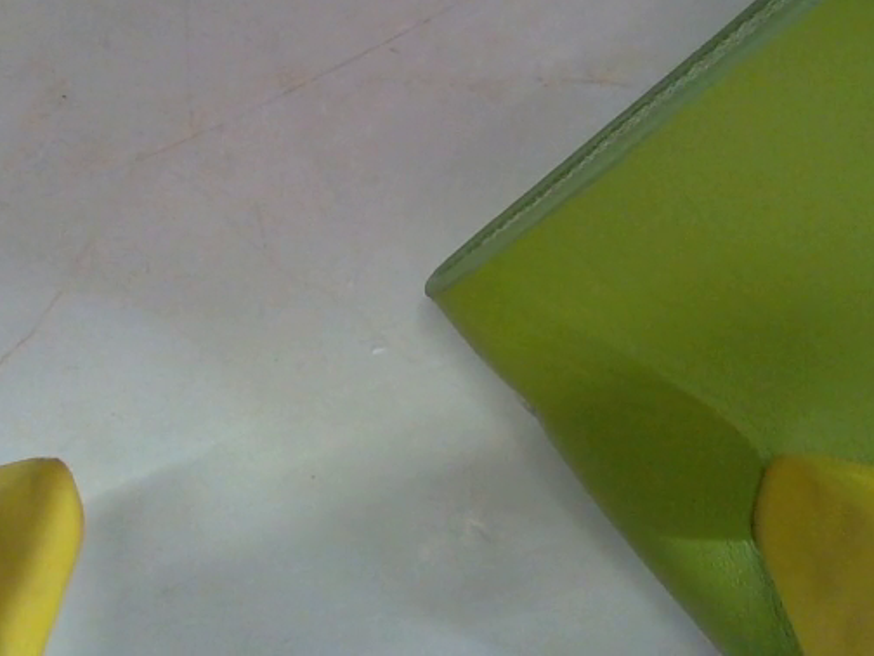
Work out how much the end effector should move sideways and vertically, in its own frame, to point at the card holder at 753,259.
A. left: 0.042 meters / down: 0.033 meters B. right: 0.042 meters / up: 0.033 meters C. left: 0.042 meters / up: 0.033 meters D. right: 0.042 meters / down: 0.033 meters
B
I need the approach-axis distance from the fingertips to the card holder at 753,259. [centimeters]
0.7 centimeters
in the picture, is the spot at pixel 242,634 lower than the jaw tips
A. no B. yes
B
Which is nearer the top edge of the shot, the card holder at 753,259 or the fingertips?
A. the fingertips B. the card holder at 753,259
B
